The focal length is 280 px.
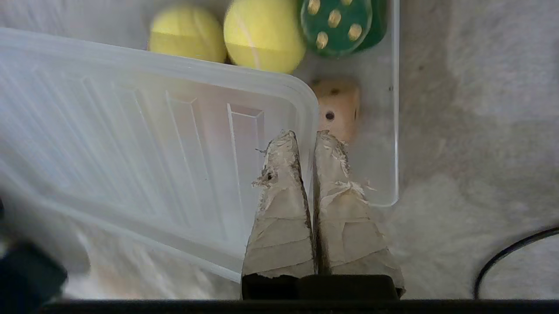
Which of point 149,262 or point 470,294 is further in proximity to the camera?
point 149,262

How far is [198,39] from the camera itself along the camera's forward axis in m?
0.22

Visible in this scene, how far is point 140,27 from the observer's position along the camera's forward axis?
0.999ft

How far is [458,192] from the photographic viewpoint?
260 mm

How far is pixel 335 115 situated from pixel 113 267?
33.75 inches

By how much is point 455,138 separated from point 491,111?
1.27 inches

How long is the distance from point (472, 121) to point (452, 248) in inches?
5.87

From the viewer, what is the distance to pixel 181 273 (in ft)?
2.05

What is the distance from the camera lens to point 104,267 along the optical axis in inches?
32.92

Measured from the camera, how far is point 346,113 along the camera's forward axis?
0.22 metres

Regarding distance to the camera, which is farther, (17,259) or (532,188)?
(17,259)

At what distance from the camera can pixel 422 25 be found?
20.2 centimetres

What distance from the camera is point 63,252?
0.95 metres

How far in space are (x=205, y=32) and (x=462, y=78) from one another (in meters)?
0.20

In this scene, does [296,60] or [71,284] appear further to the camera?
[71,284]

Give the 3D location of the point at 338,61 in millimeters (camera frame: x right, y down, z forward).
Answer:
(49, -83, 239)

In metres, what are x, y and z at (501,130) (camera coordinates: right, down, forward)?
(0.173, -0.022, 0.218)
